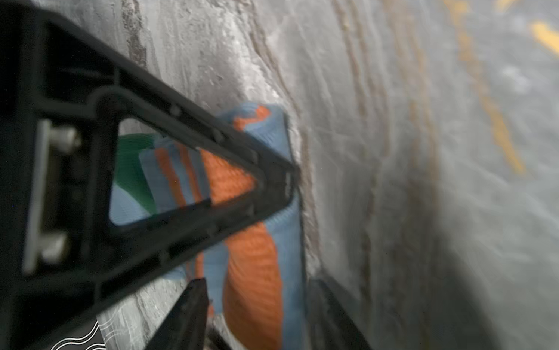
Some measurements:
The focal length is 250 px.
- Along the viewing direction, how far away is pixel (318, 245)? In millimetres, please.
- 104 millimetres
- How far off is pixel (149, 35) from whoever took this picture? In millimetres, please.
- 140 millimetres
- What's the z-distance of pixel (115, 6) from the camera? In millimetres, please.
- 156 millimetres
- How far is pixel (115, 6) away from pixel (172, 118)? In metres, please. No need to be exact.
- 0.16 metres
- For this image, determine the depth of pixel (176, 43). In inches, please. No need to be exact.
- 5 inches
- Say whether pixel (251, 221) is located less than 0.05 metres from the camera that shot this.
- No
